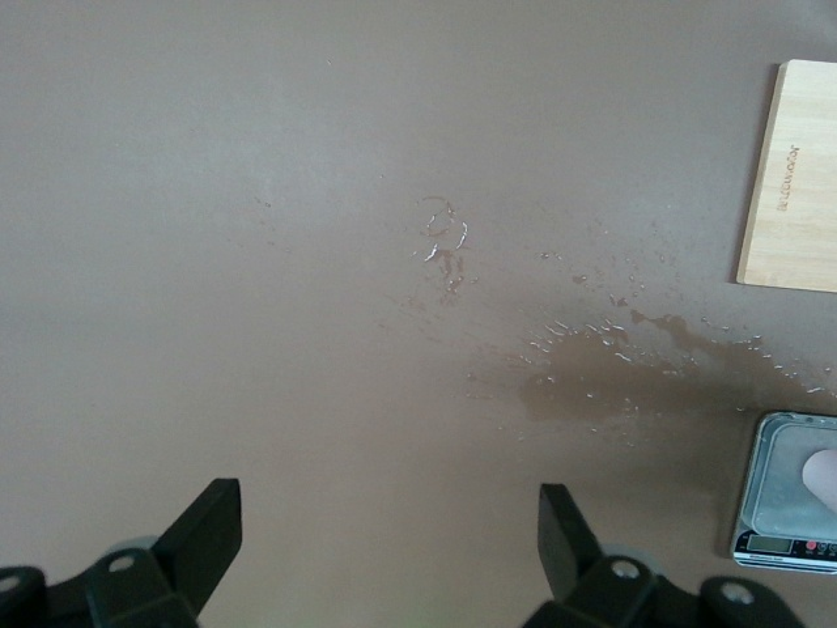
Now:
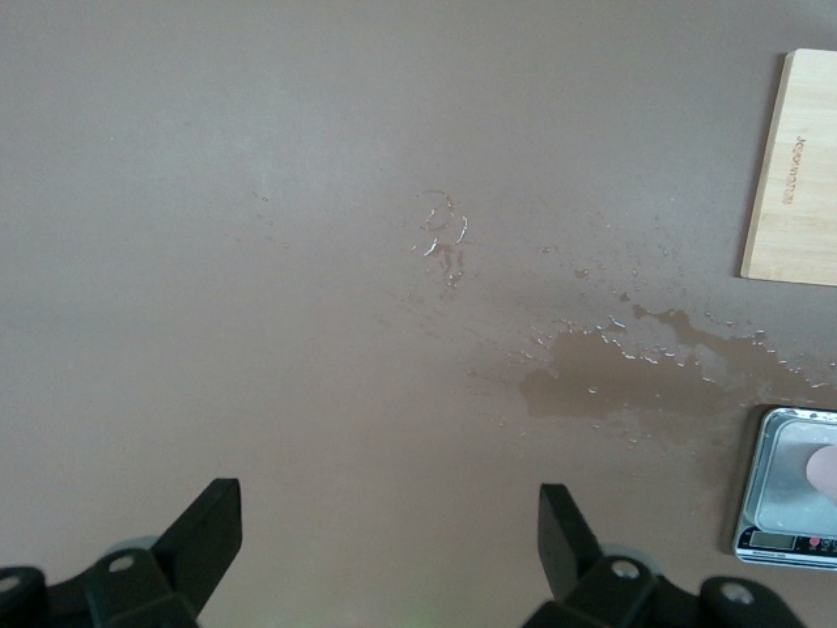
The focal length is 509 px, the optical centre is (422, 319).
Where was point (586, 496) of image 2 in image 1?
[584, 500]
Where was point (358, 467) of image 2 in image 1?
[359, 470]
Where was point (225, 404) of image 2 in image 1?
[227, 408]
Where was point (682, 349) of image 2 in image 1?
[678, 354]
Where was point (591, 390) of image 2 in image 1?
[589, 394]
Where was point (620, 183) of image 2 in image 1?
[618, 190]
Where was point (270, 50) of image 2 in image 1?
[273, 58]
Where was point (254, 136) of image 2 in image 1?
[257, 143]
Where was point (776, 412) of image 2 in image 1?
[772, 416]
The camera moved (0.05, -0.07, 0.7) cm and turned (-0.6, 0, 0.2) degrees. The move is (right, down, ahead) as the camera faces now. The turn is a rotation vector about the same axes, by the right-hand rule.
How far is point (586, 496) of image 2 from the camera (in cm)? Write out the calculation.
Same point in image 1: (584, 500)
Lens distortion: small
Without the rotation = (584, 500) rotated by (0.6, 0, -0.2) degrees = (584, 493)
Disparity in y = 493 − 496 = -3 px, too small to triangulate
Estimated depth ≈ 63.3 cm
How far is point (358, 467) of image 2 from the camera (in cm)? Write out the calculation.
Same point in image 1: (359, 470)
Lens distortion: small
Without the rotation = (359, 470) rotated by (0.6, 0, -0.2) degrees = (360, 464)
Disparity in y = 464 − 467 = -3 px, too small to triangulate
Estimated depth ≈ 62.9 cm
